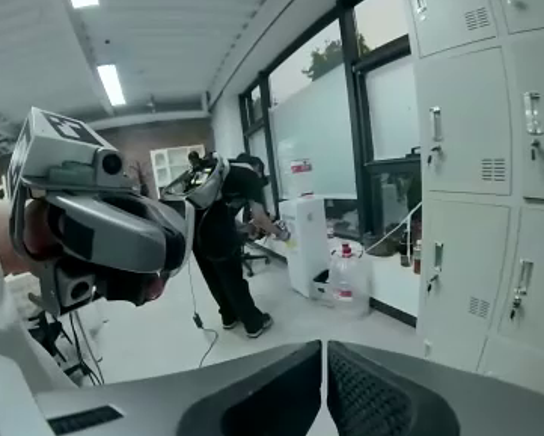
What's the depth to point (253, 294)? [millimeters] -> It's roughly 2161 millimeters from the lens.
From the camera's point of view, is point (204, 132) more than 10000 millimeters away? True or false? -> False.
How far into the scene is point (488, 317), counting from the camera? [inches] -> Approximately 18.7 inches.
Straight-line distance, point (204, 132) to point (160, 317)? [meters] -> My estimate is 3.707 meters.
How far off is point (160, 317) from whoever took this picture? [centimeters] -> 198.5 centimeters or so.
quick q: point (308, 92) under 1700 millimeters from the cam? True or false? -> False.
